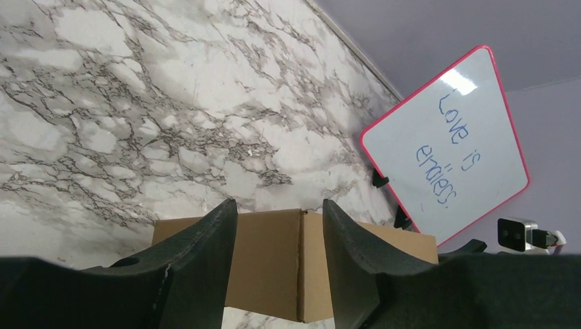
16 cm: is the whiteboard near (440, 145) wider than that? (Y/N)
Y
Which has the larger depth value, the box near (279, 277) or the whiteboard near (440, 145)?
the whiteboard
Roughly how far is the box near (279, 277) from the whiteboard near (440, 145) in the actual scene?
around 22.2 in
